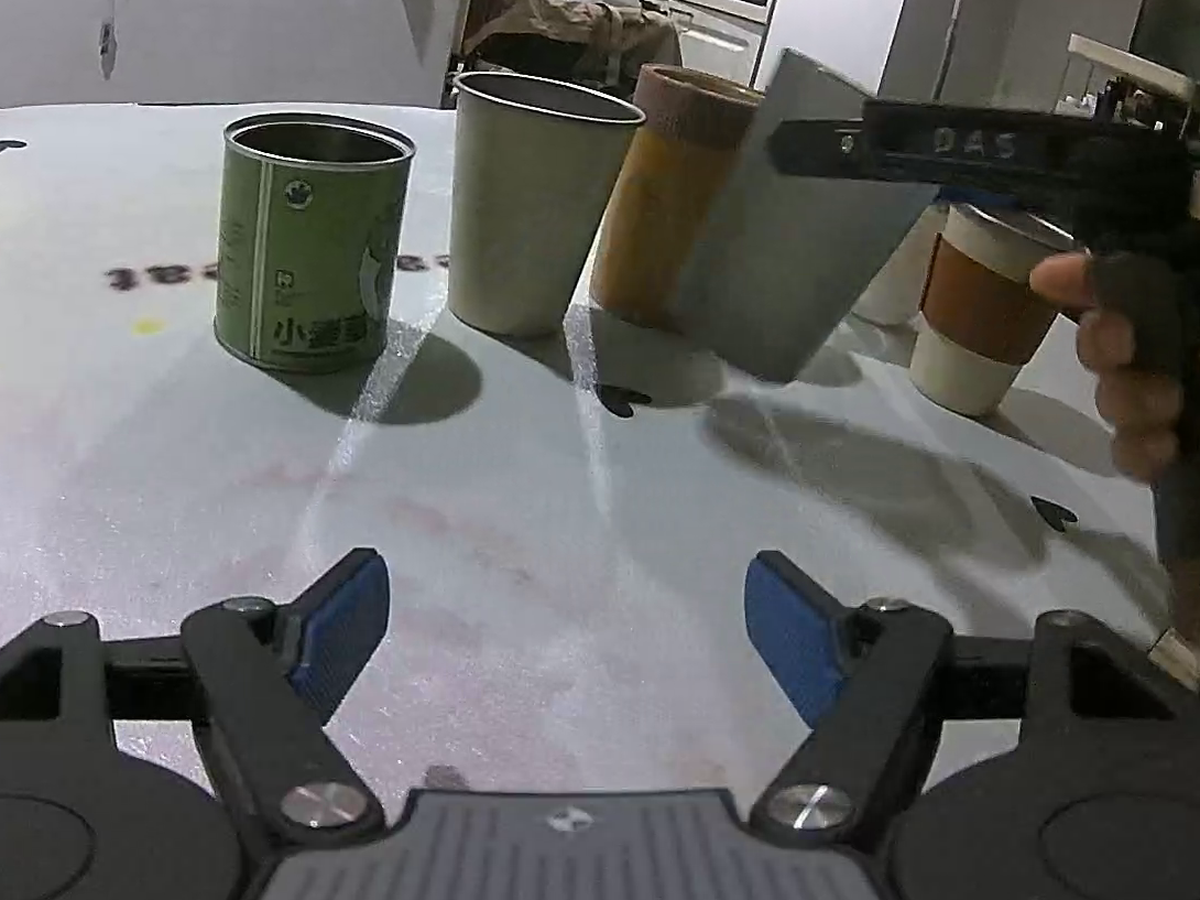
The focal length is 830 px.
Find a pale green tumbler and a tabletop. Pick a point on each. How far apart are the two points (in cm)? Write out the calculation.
Pale green tumbler: at (532, 210), depth: about 34.2 cm
Tabletop: at (20, 453), depth: about 22.7 cm
Gap in the image plane: about 19.0 cm
Depth gap = 34.2 - 22.7 = 11.5 cm
Total distance = sqrt(gap in the image plane^2 + depth gap^2) = sqrt(19.0^2 + 11.5^2) = 22.2 cm
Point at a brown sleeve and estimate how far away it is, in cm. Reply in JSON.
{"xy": [978, 310], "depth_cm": 38.4}
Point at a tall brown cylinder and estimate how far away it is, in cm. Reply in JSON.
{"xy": [669, 199], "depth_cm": 38.5}
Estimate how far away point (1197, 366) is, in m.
0.173
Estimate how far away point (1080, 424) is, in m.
0.443
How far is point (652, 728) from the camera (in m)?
0.199
